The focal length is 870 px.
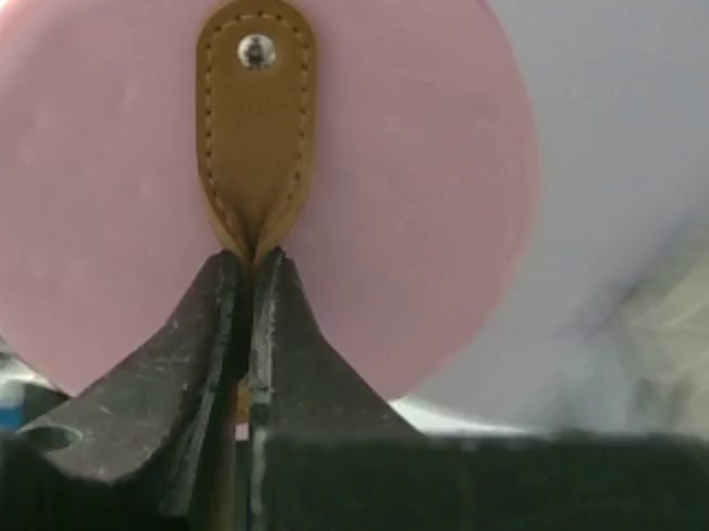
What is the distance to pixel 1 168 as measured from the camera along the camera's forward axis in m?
0.139

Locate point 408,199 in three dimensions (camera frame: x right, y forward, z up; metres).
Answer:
(0.009, 0.150, 0.012)

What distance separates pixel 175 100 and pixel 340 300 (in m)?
0.048

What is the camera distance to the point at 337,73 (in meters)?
0.137

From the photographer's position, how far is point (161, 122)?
0.138 m

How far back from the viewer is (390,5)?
0.132 m

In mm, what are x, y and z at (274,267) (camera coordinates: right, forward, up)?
(-13, 134, 0)

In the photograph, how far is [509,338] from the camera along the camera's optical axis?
0.971m

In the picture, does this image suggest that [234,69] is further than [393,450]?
Yes

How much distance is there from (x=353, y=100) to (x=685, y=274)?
2.571 ft

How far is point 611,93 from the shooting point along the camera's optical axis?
80.7 centimetres

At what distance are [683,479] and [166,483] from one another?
1.22 inches

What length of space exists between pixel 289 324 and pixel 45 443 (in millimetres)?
42

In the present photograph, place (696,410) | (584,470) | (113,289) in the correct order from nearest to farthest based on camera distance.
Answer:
(584,470), (113,289), (696,410)

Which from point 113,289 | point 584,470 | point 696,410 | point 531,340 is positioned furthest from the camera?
point 531,340

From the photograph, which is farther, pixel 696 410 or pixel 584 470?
pixel 696 410

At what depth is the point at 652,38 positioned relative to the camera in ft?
2.545

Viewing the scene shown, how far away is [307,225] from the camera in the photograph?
0.494 ft

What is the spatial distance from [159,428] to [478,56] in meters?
0.087

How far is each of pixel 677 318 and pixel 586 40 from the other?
0.273 metres

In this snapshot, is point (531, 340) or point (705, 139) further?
point (531, 340)

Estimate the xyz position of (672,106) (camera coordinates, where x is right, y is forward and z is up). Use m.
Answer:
(0.292, 0.810, 0.147)

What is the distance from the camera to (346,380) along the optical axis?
0.303ft
